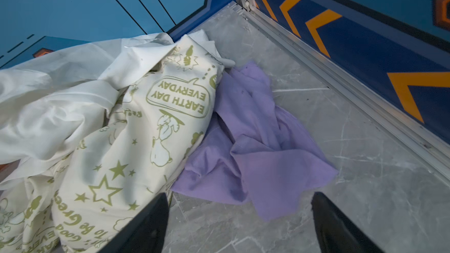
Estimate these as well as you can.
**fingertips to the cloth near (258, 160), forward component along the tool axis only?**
76 millimeters

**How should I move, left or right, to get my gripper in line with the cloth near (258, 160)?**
right

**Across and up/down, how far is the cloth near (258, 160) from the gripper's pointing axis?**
right: 21 millimeters, down: 46 millimeters

